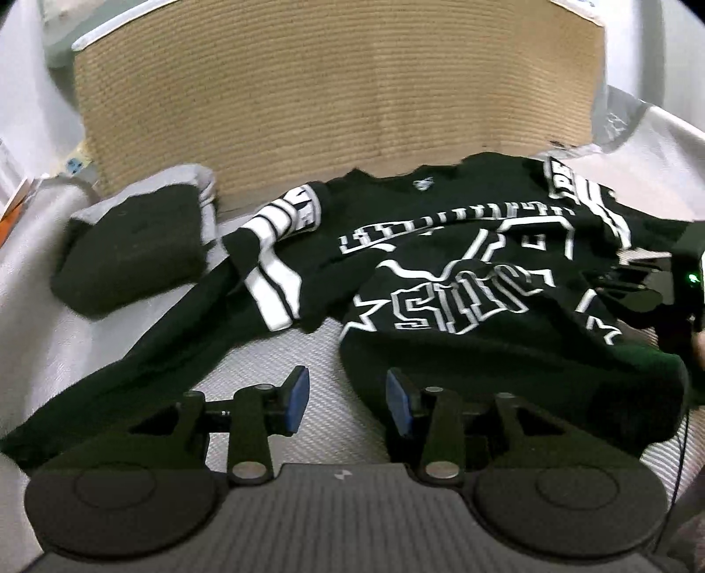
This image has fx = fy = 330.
Question: Point to a black sweatshirt.
Answer: (463, 273)

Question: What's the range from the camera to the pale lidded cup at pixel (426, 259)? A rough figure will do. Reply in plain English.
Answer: I can't see the pale lidded cup here.

Question: Where in the image do you see the woven headboard, and how far from the camera (in cm)?
Answer: (334, 97), 44 cm

Question: Would the grey bed at pixel (281, 352) be farther from the viewpoint than the spot at (561, 312)? Yes or no?
Answer: Yes.

